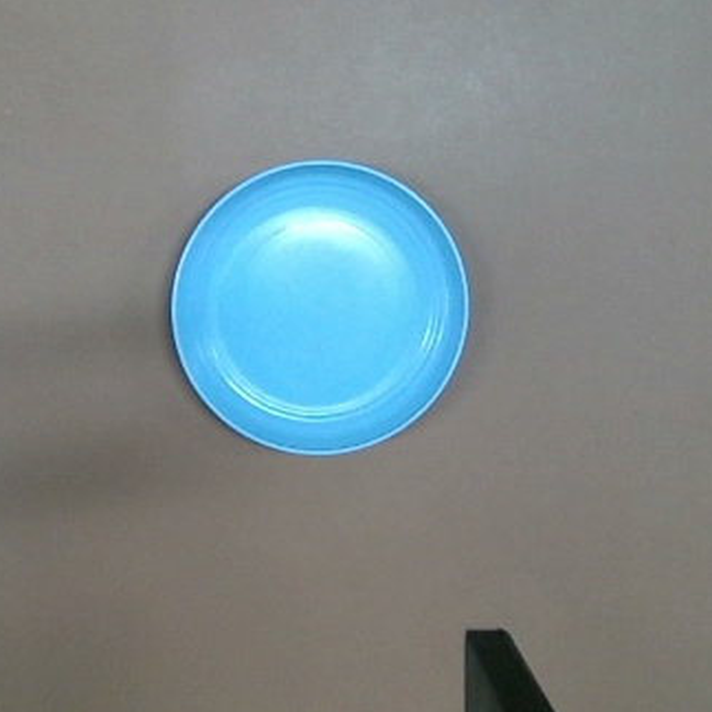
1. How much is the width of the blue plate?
19.7 centimeters
